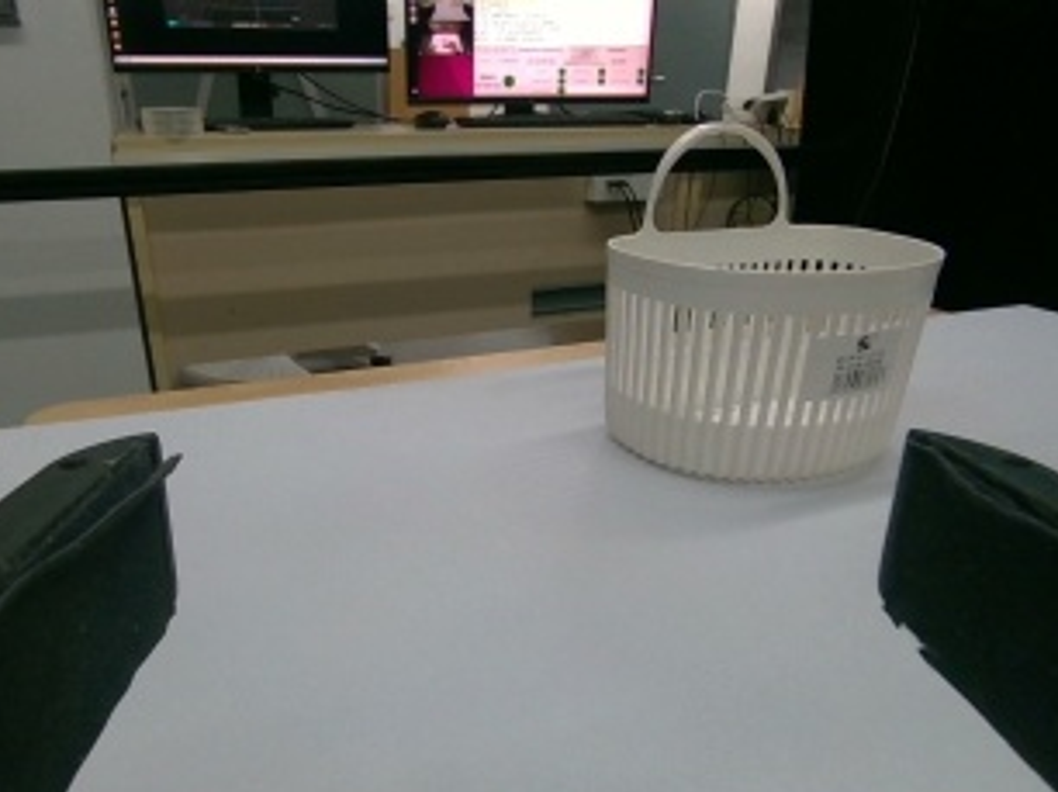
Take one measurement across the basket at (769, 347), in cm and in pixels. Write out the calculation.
Real size ≈ 14.1 cm
Edge pixels: (610, 263), (913, 349)
Size in the image = √((913 − 610)² + (349 − 263)²) = 315 px
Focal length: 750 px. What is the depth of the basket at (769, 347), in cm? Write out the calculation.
Depth = focal length × real size ÷ size in the image = 750 × 14.1 ÷ 315 = 33.6 cm
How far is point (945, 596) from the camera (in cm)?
8.2
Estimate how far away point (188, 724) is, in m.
0.215
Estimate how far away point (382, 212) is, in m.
1.470
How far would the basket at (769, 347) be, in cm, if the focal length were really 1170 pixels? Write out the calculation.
Depth = focal length × real size ÷ size in the image = 1170 × 14.1 ÷ 315 = 52.4 cm
